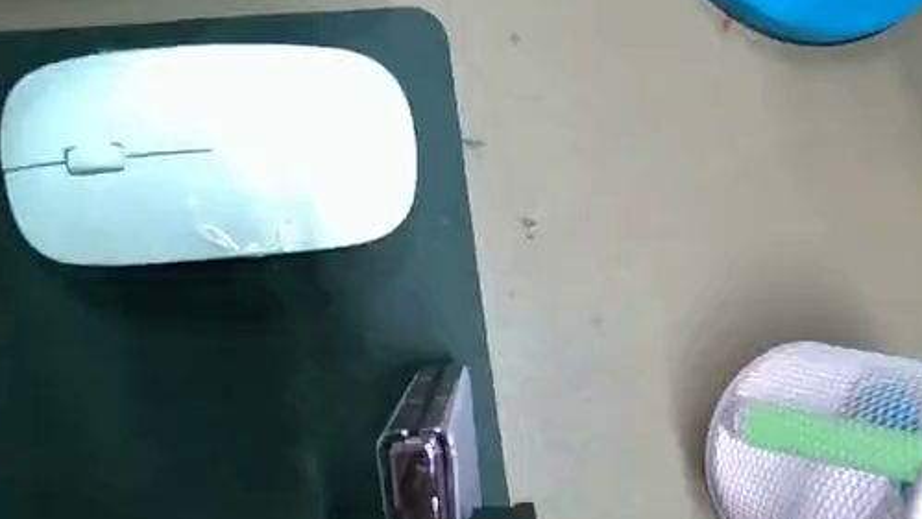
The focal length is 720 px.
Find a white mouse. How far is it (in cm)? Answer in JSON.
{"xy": [183, 152], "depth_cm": 18.8}
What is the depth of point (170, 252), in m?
0.190
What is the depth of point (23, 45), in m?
0.200
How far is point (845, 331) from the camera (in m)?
0.271
